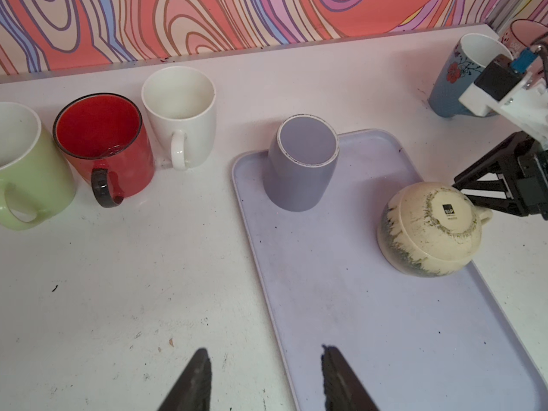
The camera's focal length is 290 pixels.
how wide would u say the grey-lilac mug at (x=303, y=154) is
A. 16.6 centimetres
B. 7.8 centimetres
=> B
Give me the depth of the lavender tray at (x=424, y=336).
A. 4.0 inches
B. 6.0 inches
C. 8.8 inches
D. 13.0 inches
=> D
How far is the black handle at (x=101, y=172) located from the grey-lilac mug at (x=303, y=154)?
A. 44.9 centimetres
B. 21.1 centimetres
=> B
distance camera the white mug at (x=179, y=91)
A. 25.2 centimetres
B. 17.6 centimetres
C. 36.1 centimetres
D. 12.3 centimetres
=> C
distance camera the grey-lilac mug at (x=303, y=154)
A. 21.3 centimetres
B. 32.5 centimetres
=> B
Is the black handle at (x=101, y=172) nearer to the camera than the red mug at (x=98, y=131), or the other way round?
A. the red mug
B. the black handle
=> B
